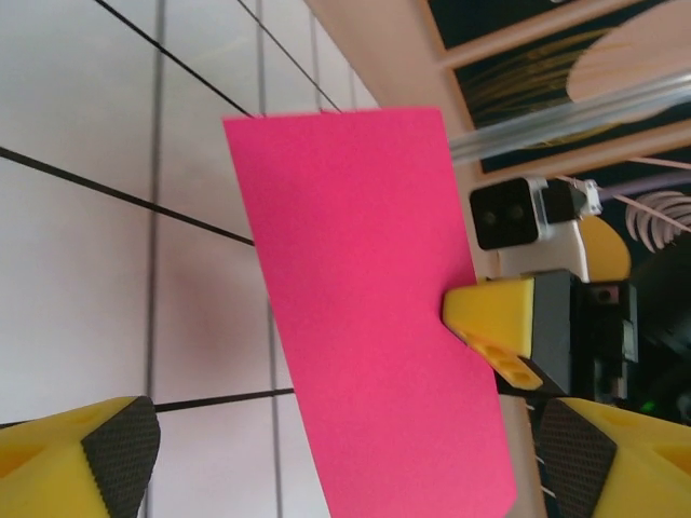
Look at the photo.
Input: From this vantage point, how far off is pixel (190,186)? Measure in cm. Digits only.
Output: 24.8
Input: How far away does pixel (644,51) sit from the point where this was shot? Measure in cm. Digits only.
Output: 65.3
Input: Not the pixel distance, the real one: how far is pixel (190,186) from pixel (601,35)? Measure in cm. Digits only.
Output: 65.1
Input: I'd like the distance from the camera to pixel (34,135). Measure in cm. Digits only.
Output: 17.2
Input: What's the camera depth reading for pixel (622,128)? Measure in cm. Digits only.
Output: 75.6
